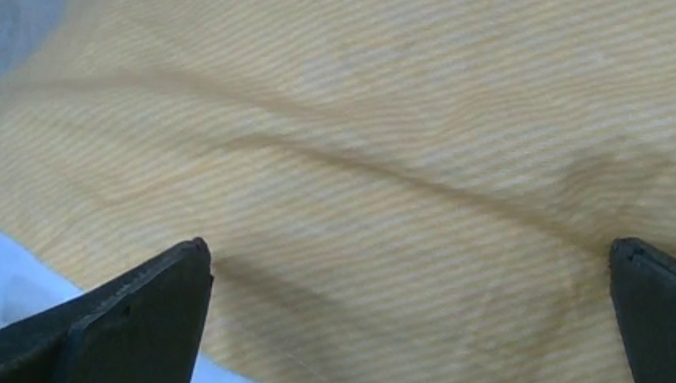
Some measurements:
What distance is the spot at pixel 412,193 from the camera at? (in centimetres) Digits only.
Answer:
15.5
What distance is the spot at pixel 7,48 from the camera at? (in centimetres) Digits only.
Answer:
36.4
What distance is the spot at pixel 456,132 from the camera at? (in centimetres) Digits only.
Answer:
15.3
